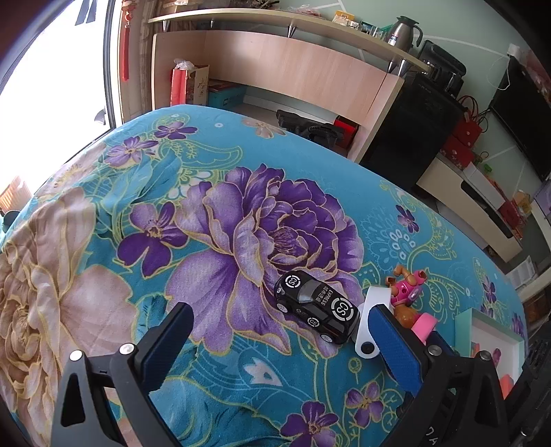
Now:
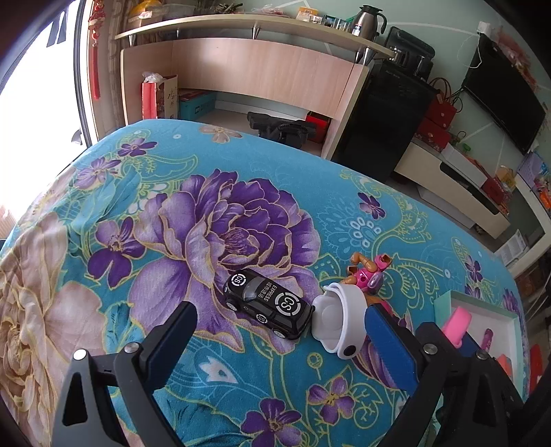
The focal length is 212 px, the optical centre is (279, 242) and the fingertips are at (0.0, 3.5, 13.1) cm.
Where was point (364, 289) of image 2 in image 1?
[404, 300]
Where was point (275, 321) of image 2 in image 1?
[328, 325]
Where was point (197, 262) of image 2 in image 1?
[246, 258]
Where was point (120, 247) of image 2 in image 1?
[159, 233]
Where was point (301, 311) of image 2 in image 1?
[354, 317]
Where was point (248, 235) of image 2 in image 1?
[297, 235]
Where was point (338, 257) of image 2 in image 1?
[379, 267]
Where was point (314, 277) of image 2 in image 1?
[358, 284]
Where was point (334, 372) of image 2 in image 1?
[370, 377]
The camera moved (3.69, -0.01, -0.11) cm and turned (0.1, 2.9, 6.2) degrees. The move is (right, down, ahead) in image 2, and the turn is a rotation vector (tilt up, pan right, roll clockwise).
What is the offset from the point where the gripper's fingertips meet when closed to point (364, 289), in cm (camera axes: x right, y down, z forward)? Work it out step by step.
In image 1: (404, 300)
Lens distortion: too large to triangulate
Depth by eye ≈ 17.2 cm
Right of the camera ≈ 7.5 cm
Down from the camera ≈ 4.1 cm
Offset = (right, down, depth) - fingertips = (7.5, 4.1, 17.2) - (0.0, 3.5, 13.1) = (7.5, 0.6, 4.1) cm
If I closed now, would that point be between the fingertips? no
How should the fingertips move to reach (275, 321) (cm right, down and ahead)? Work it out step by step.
In image 1: (328, 325)
Lens distortion: too large to triangulate
Depth by eye ≈ 14.5 cm
Right of the camera ≈ -0.3 cm
Down from the camera ≈ 5.7 cm
Offset = (right, down, depth) - fingertips = (-0.3, 5.7, 14.5) - (0.0, 3.5, 13.1) = (-0.3, 2.2, 1.4) cm
If I closed now, would that point be between the fingertips? no
